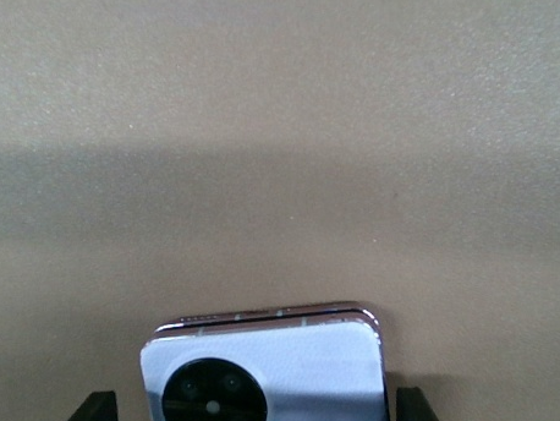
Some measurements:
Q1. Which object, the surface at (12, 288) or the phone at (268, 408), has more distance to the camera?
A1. surface at (12, 288)

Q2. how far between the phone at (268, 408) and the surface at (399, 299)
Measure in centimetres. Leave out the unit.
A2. 5.2

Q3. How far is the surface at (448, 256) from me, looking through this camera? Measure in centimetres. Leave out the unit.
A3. 14.3

